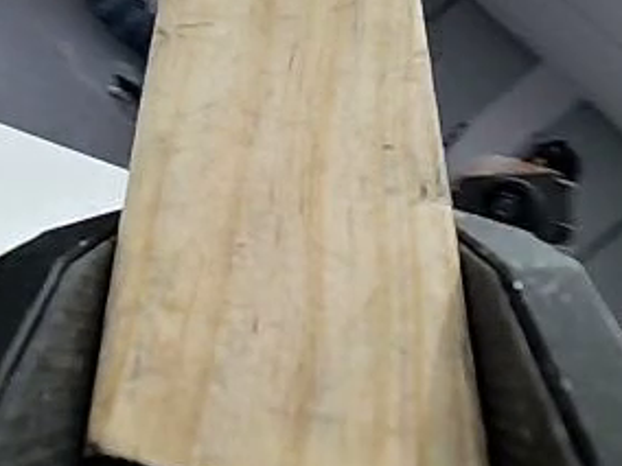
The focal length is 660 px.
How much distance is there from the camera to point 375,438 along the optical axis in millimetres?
67

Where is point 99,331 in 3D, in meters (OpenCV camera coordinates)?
(-0.024, 0.011, 0.074)

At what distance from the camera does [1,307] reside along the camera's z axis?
0.07m

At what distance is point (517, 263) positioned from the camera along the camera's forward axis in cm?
7.4

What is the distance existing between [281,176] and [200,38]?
1.07 inches

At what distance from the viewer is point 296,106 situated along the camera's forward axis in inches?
3.53

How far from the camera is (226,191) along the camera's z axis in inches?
3.22

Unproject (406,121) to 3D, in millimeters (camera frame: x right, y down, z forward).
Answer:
(13, -15, 87)

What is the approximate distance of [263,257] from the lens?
0.08m

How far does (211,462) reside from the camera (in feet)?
0.22

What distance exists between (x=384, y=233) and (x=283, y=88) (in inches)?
1.03

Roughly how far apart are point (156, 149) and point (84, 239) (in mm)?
15

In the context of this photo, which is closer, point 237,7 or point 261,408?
point 261,408

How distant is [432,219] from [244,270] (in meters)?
0.02

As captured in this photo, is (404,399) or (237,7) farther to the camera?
(237,7)

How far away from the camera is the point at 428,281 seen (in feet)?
0.25
